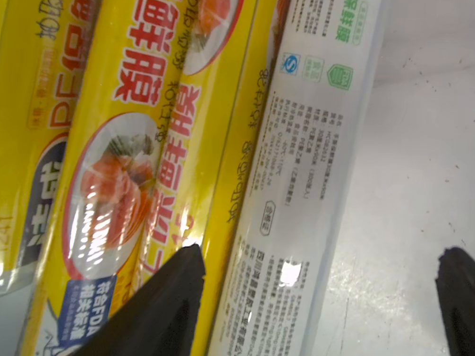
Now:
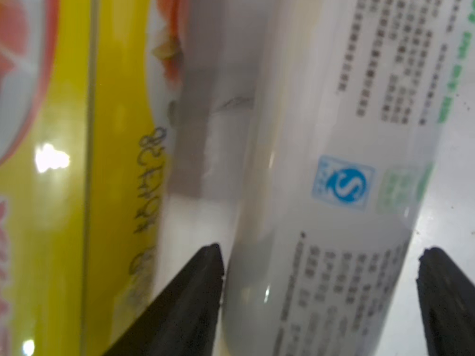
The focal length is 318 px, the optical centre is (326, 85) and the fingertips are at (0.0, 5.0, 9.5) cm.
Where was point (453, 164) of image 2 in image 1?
[428, 128]
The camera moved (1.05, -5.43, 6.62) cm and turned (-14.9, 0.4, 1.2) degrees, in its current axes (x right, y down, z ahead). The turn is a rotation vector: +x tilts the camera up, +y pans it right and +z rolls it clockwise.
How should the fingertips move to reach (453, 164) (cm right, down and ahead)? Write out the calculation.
Match in image 1: (428, 128)
Lens distortion: small
Corrected for the turn = (428, 128) rotated by (14.9, -0.4, -1.2) degrees = (426, 43)
Shift in y = 43 - 164 = -121 px
Pixels from centre = 43 - 85 = -42 px
Depth = (focal length * move down - pixels from centre * move ahead) / shift = (318 * (-5.43) - (-42) * 6.62) / (-121) = (-1726.74 - (-278.04)) / (-121) = -1448.7 / (-121) = 12.0 cm
Right of the camera: about 4.8 cm
Down from the camera: about 2.8 cm
From the fingertips = (right, down, depth) - fingertips = (4.8, 2.8, 12.0) - (0.0, 5.0, 9.5) = (4.8, -2.2, 2.5) cm
Would the fingertips close on that exact spot? no
